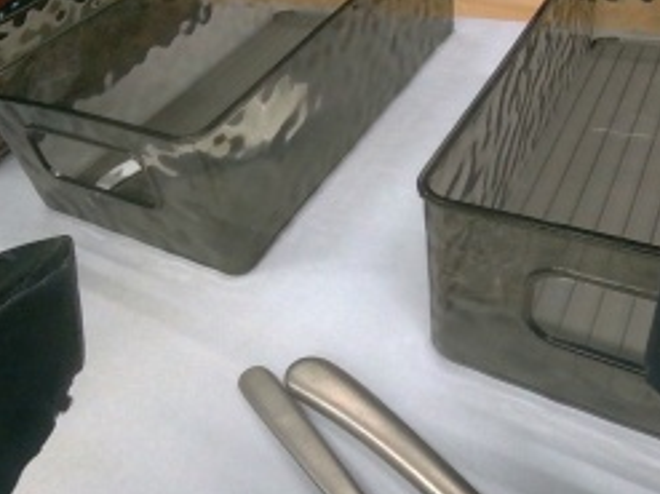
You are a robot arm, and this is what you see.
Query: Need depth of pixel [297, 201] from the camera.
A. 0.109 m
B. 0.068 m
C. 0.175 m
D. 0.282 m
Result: D.
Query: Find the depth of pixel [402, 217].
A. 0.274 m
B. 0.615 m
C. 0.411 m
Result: A.
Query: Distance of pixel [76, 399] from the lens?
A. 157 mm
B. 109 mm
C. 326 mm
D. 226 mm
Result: D.
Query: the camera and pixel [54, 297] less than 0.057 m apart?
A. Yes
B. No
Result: B.
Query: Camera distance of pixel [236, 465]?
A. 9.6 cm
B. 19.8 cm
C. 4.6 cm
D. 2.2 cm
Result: B.
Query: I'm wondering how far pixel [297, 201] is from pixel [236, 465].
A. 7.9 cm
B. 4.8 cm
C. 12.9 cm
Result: C.
